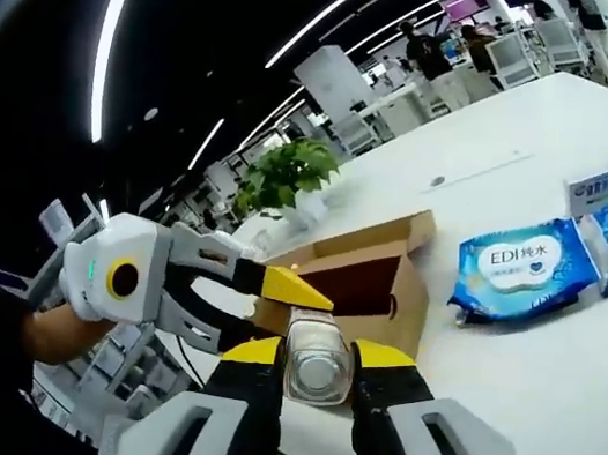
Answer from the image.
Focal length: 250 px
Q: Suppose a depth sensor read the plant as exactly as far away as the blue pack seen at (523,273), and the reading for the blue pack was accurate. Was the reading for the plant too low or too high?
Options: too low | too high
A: too low
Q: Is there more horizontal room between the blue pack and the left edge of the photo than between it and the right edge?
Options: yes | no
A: yes
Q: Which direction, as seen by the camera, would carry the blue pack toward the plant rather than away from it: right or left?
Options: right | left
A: left
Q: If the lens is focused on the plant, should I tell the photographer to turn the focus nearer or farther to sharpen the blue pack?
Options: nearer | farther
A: nearer
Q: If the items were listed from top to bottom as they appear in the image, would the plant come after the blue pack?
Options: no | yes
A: no
